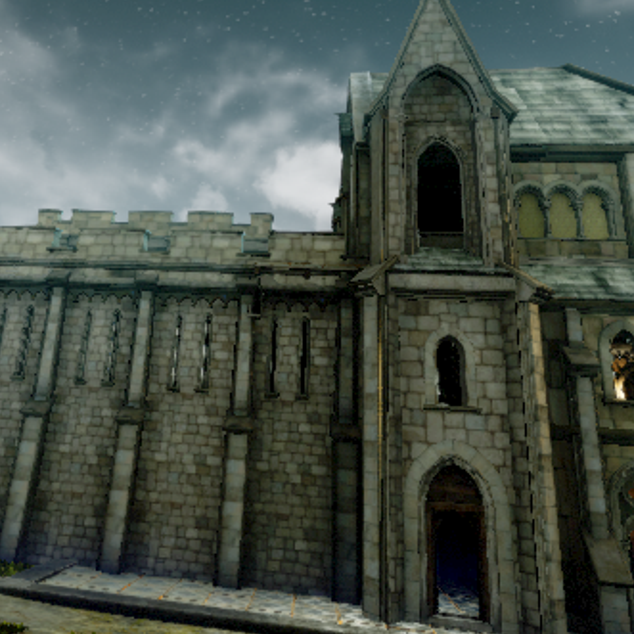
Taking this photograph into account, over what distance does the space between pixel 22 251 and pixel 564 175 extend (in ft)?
61.7

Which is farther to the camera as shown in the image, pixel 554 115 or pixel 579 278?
pixel 554 115

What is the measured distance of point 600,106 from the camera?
79.3 feet

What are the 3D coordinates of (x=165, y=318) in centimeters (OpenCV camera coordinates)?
(-519, 5, 2036)

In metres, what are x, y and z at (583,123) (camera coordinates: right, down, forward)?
(9.16, -6.97, 23.12)

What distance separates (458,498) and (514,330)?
4.66m

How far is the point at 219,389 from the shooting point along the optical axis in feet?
65.4

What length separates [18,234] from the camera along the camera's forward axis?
20.7m

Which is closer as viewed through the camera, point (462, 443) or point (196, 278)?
point (462, 443)

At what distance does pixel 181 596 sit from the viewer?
16.2 metres

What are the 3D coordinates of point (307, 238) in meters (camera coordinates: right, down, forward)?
(-0.43, -2.70, 20.78)

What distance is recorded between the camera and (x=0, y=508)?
738 inches

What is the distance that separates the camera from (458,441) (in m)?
17.6

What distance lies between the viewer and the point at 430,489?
1743 centimetres

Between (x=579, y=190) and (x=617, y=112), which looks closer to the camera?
(x=579, y=190)

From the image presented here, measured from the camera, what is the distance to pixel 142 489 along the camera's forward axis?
1904 centimetres

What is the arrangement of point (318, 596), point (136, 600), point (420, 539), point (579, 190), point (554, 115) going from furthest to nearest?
point (554, 115) > point (579, 190) > point (318, 596) > point (420, 539) > point (136, 600)

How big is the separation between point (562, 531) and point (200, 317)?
11645 mm

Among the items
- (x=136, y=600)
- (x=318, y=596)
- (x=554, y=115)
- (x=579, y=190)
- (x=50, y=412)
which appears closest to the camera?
(x=136, y=600)

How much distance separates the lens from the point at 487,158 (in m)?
19.2

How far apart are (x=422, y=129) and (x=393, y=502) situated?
11153 millimetres

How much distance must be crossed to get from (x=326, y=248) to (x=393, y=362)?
16.1 ft

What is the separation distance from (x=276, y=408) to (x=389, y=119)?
32.1 feet
